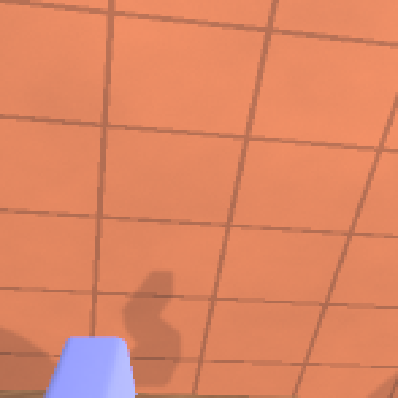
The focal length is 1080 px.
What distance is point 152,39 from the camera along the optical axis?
0.33 m

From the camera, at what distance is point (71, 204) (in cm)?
38.7

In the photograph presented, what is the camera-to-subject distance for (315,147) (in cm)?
36.6

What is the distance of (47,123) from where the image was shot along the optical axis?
35.7cm

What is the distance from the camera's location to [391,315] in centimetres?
44.2
